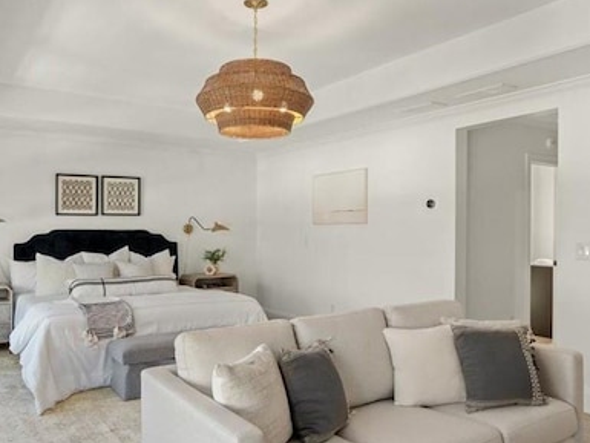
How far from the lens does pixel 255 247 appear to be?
24.5 ft

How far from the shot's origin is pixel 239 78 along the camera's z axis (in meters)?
2.89

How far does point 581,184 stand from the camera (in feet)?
13.2

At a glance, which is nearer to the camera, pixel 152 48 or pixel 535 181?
pixel 152 48

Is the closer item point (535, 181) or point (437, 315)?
point (437, 315)

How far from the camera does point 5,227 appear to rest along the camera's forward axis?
5.49 metres

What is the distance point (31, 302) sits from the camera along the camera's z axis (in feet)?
15.3

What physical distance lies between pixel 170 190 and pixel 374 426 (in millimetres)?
5062

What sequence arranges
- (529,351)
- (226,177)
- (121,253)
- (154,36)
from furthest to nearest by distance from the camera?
(226,177) → (121,253) → (154,36) → (529,351)

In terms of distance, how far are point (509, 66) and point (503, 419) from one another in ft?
7.71

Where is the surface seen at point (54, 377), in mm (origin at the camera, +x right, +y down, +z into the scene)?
(-1803, 1170, 3618)

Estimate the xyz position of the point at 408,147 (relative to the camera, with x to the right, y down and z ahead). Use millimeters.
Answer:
(1114, -725, 5350)

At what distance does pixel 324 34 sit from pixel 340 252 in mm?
2874

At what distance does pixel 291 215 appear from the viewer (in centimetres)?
685

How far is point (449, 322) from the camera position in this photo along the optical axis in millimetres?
2857

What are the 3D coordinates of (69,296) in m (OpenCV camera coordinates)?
(-2.19, 0.73, 4.74)

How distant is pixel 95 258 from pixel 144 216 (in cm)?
100

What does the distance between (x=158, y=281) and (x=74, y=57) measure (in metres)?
2.28

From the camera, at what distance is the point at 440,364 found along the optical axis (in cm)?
259

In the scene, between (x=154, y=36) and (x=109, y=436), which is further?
(x=154, y=36)

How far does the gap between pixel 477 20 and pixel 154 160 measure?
4.26 meters

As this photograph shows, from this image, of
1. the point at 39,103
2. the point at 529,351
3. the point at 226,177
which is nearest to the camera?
the point at 529,351

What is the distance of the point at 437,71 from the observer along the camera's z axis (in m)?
4.06
